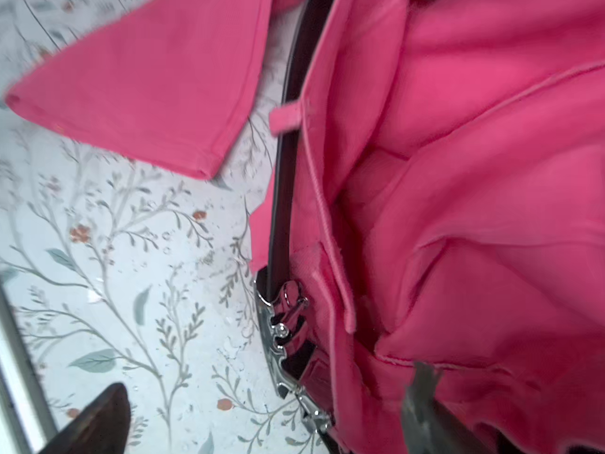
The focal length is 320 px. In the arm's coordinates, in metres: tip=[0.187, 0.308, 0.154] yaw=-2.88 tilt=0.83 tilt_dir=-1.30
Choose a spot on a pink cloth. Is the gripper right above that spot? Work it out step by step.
Pink cloth: pixel (506, 243)
Where the gripper would land: (270, 375)
Offset right in the image ≈ 0.107 m
Offset up in the image ≈ 0.057 m
Image right, in the arm's axes = (cos(yaw), sin(yaw)) = (cos(-2.88), sin(-2.88)) = (-0.966, -0.259)
Image up, in the arm's axes = (-sin(yaw), cos(yaw)) = (0.259, -0.966)
Move = offset right × image right + offset up × image up = 0.107 × (-0.966, -0.259) + 0.057 × (0.259, -0.966) = (-0.089, -0.083) m
Goal = tip + move = (0.187, 0.308) + (-0.089, -0.083) = (0.098, 0.225) m
Length of the move = √((-0.089)² + (-0.083)²) = 0.122 m
Lined up (within 0.02 m)? 0.122 ≥ 0.02, so no
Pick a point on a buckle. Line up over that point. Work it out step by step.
Buckle: pixel (278, 325)
Where the gripper would land: (270, 375)
Offset right in the image ≈ 0.004 m
Offset up in the image ≈ 0.027 m
Image right, in the arm's axes = (cos(yaw), sin(yaw)) = (cos(-2.88), sin(-2.88)) = (-0.966, -0.259)
Image up, in the arm's axes = (-sin(yaw), cos(yaw)) = (0.259, -0.966)
Move = offset right × image right + offset up × image up = 0.004 × (-0.966, -0.259) + 0.027 × (0.259, -0.966) = (0.003, -0.027) m
Goal = tip + move = (0.187, 0.308) + (0.003, -0.027) = (0.190, 0.281) m
Length of the move = √(0.003² + (-0.027)²) = 0.027 m
Lined up to begin with (within 0.02 m)? 0.027 ≥ 0.02, so no
